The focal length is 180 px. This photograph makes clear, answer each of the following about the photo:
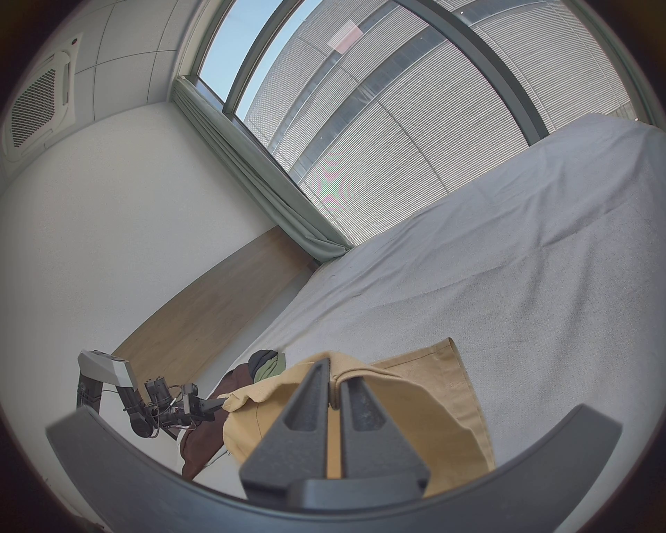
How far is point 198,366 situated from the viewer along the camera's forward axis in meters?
0.707

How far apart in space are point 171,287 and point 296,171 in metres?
1.111

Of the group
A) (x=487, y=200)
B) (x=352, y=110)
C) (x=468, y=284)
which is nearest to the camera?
(x=468, y=284)

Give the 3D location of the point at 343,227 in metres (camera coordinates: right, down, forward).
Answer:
(0.079, -0.282, 1.264)

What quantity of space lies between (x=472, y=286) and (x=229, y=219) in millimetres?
1396

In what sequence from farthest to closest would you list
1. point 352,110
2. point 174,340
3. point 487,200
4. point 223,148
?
point 223,148
point 352,110
point 174,340
point 487,200

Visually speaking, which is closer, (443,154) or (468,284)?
(468,284)

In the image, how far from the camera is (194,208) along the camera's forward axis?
1033 mm

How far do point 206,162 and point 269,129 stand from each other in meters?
0.614

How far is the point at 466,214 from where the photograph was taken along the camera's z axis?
457mm

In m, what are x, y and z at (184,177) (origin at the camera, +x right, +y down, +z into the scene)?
(-1.124, -0.680, 1.043)

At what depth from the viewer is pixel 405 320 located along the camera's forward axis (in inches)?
12.36

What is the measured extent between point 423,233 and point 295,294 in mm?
931

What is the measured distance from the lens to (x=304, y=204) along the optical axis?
1183 mm

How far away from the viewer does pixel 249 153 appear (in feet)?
3.586

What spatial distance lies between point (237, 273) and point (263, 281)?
0.581 ft

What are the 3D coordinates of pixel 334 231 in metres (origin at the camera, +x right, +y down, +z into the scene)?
(0.015, -0.248, 1.231)

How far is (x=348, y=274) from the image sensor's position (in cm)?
79.3

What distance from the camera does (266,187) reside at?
1.180 m

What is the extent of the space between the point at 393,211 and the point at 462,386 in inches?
41.52

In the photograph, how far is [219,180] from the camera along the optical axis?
4.033ft

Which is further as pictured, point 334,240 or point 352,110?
point 334,240

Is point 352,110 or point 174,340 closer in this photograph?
point 174,340
